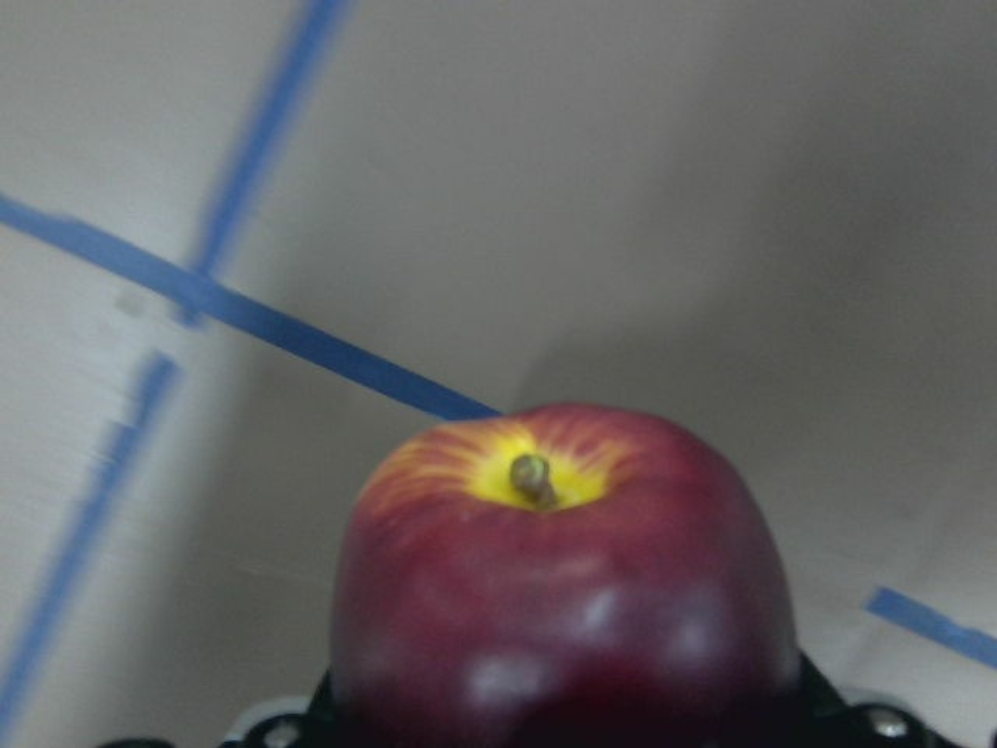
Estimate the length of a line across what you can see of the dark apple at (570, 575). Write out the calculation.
Real size: about 11.7 cm
Edge pixels: (338, 575), (782, 575)
Size in the image = 782 - 338 = 444 px
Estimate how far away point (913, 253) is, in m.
0.20
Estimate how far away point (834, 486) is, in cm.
21.2
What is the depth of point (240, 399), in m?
0.20
